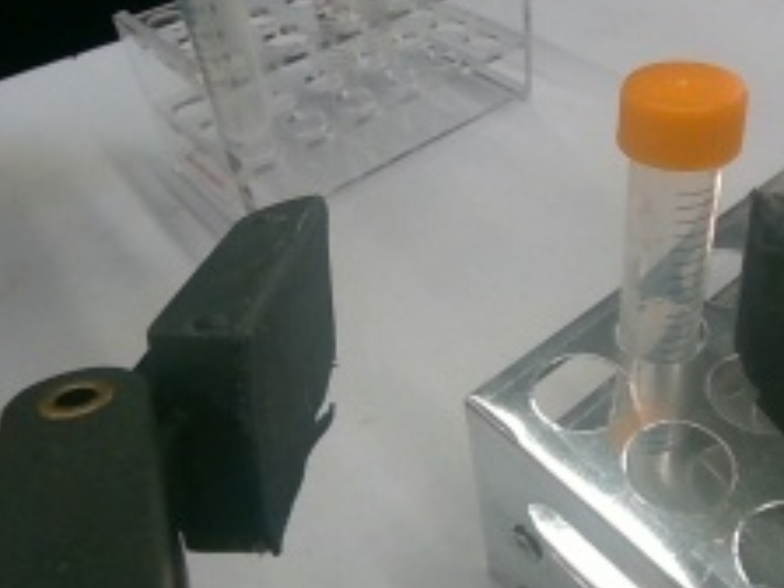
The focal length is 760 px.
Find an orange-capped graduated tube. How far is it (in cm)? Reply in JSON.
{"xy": [680, 127], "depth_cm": 12.2}
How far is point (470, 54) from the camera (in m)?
0.352
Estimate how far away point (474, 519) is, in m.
0.209
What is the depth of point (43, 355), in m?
0.266
